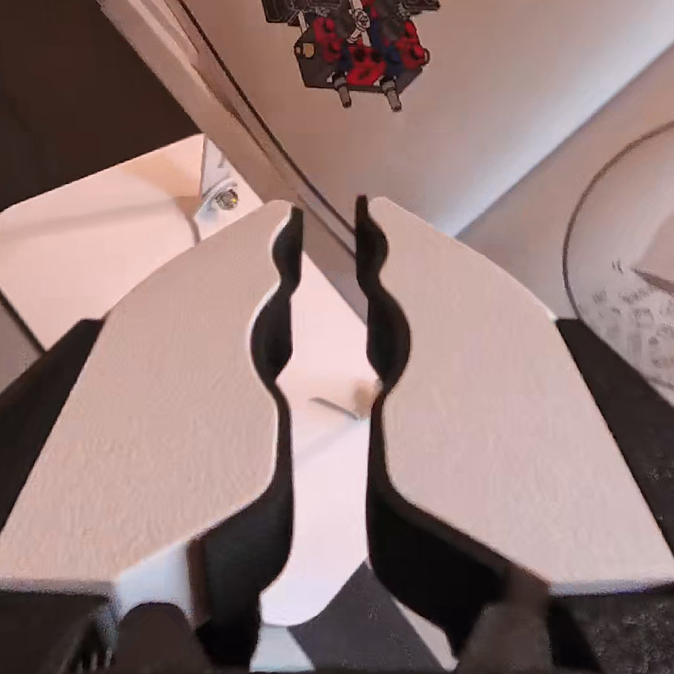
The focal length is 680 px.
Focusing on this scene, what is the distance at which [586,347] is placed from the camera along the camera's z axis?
9.2 centimetres

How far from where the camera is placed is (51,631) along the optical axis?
6.3 cm

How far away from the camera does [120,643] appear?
2.44 inches

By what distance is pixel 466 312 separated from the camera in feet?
0.32

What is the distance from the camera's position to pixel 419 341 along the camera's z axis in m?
0.09

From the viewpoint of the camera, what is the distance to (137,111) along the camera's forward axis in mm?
373

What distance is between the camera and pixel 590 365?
0.292ft

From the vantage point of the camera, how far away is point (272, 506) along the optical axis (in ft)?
0.24

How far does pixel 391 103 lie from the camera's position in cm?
15.2
